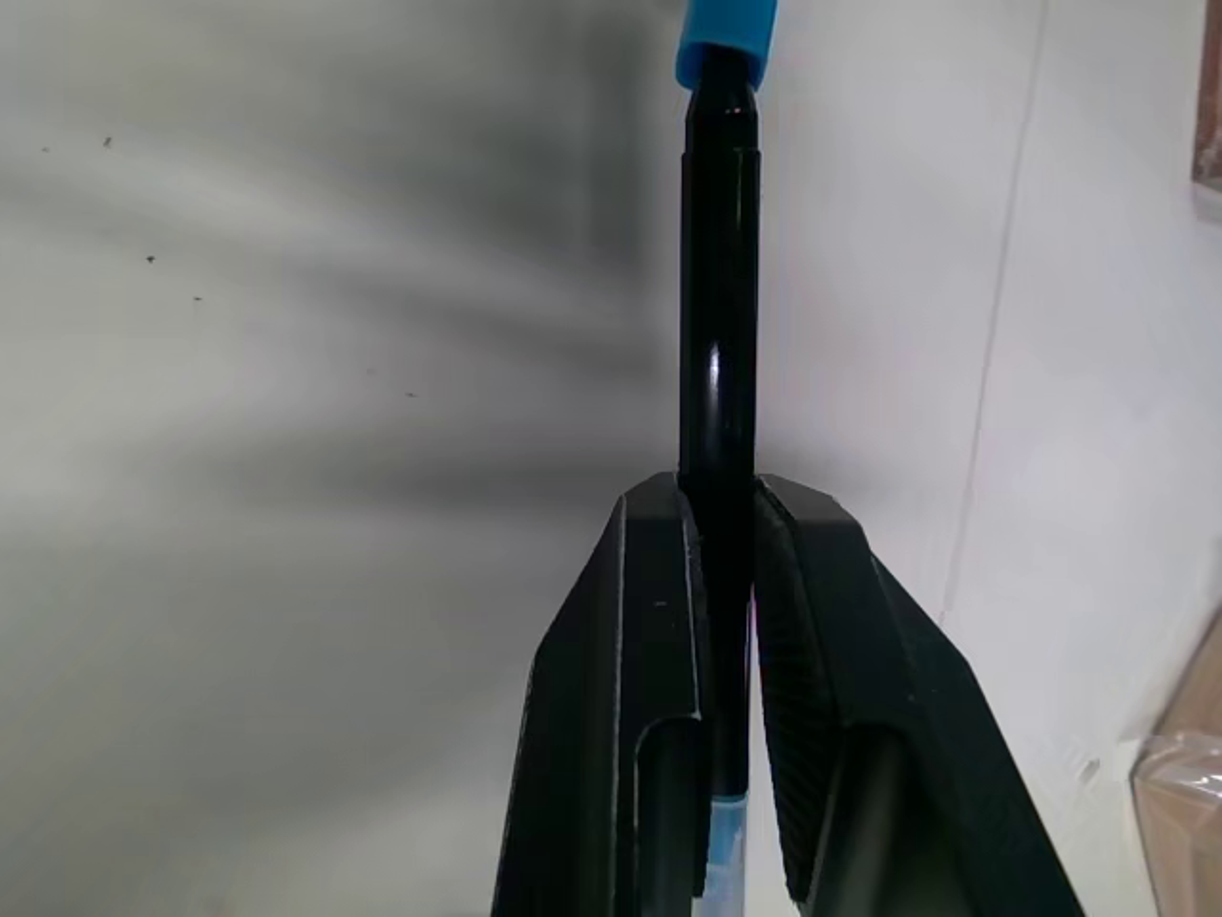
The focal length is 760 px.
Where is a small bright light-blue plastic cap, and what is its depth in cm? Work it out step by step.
Pixel: (739, 27)
Edges: (680, 44), (768, 44)
Size in pixels = 768 − 680 = 88 px
True size ≈ 1.1 cm
Distance = focal length × true size ÷ size in pixels = 760 × 1.1 ÷ 88 = 9.5 cm
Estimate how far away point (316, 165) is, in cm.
10.8
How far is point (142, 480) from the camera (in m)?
0.098
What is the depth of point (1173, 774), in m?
0.314
